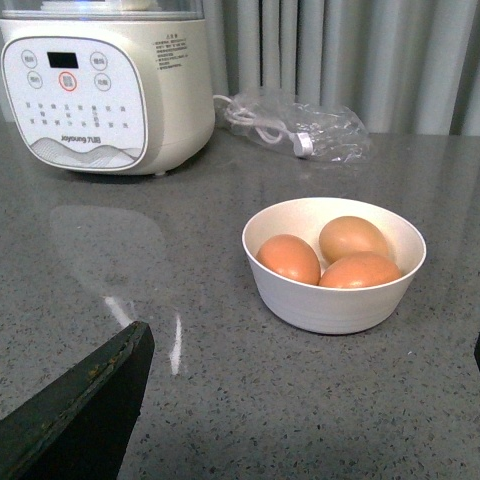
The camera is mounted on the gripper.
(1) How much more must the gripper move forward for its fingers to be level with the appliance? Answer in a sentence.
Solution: The appliance is 13.4 inches ahead.
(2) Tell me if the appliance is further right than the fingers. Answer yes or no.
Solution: No
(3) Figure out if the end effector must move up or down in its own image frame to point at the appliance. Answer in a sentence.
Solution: Nudge it up.
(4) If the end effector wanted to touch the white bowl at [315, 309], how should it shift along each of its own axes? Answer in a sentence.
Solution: Move 0.6 inches to the right, 3.0 inches down and 4.1 inches forward.
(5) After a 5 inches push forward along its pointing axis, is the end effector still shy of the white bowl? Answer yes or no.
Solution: No
